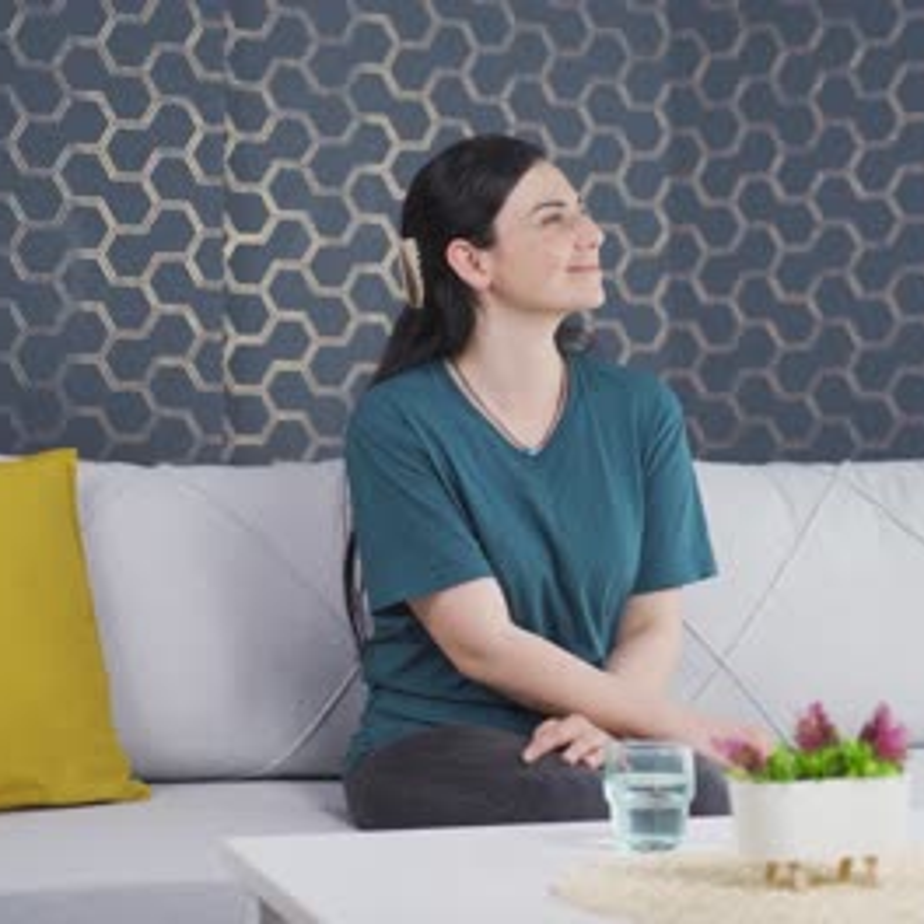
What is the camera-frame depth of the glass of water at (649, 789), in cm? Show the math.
Edge pixels: (649, 740), (649, 851)
Actual span parallel to the image plane ≈ 9.3 cm
Apparent span = 851 − 740 = 111 px
Focal length ≈ 2810 px
Depth = focal length × actual span / apparent span = 2810 × 9.3 / 111 = 235.4 cm
